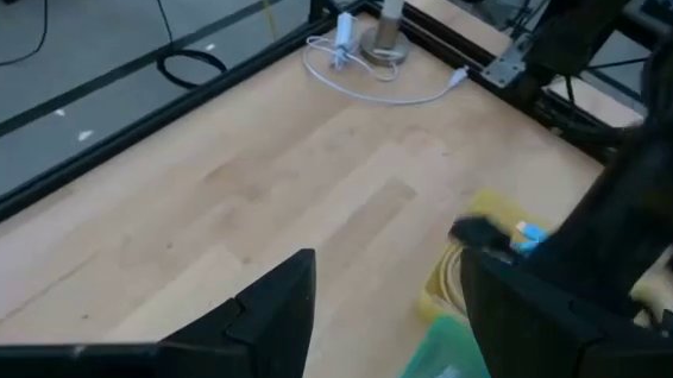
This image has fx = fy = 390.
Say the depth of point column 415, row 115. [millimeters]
654 mm
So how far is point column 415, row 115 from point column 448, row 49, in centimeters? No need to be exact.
18 cm
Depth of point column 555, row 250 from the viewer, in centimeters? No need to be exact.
26 cm
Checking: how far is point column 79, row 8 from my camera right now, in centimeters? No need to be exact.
195 cm
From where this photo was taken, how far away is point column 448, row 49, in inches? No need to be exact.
29 in
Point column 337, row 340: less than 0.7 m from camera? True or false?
True
